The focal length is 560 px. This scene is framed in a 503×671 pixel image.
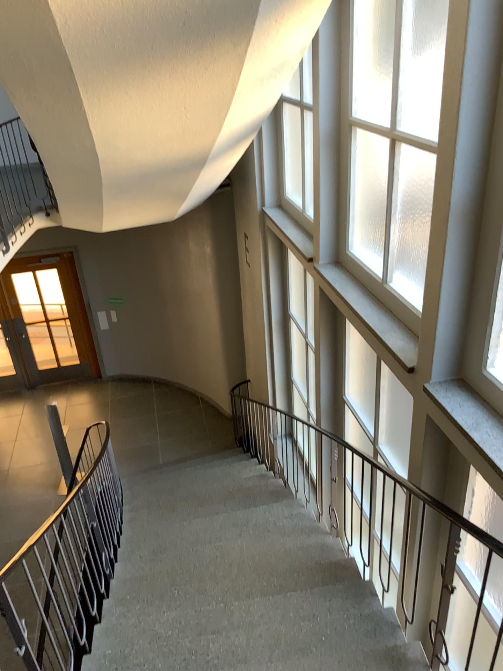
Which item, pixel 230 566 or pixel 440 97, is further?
pixel 230 566

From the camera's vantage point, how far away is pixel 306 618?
3.03 meters

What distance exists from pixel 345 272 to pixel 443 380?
1476mm

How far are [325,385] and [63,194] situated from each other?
268 cm

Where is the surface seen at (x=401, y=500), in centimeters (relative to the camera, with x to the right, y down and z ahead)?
(86, 98, 319)

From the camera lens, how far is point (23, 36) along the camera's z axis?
7.32ft

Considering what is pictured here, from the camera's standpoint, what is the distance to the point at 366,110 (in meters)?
3.33

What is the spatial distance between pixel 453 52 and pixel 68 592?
2.88m

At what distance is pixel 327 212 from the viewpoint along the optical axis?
4008 millimetres

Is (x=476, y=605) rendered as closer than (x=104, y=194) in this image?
Yes

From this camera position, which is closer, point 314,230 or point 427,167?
point 427,167

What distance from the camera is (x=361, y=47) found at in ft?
10.9

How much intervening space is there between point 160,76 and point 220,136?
966 mm

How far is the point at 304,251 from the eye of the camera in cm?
478

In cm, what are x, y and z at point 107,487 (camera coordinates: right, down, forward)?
(-110, 122, 429)

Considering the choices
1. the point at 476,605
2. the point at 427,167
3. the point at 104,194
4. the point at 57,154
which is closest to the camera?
the point at 476,605

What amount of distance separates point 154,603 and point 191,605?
0.24 metres

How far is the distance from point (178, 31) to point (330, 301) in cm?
238

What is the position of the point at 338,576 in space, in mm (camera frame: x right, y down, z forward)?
(552, 1564, 3521)

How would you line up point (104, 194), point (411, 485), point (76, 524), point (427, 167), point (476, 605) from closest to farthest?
1. point (476, 605)
2. point (427, 167)
3. point (411, 485)
4. point (76, 524)
5. point (104, 194)

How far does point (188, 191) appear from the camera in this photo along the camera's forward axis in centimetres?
478

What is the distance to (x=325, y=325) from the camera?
4.64m

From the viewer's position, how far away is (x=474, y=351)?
2.49 metres
